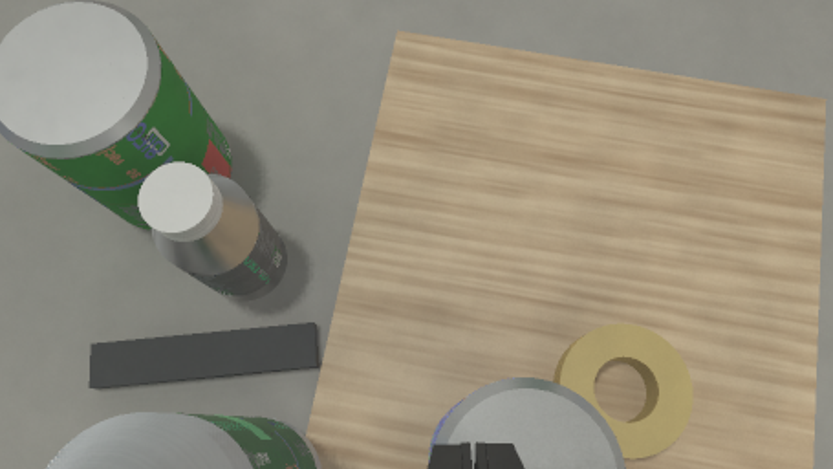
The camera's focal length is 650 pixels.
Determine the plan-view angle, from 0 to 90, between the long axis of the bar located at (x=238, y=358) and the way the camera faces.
~88°
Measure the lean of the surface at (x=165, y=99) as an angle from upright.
~0°
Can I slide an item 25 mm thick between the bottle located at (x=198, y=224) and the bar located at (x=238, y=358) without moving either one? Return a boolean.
false
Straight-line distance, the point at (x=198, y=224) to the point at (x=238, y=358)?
~104 mm
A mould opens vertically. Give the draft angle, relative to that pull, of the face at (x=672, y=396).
~90°
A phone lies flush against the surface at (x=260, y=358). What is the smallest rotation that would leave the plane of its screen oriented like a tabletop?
~0°
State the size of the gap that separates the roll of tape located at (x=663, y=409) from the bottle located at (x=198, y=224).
~155 mm
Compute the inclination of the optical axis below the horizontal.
~73°
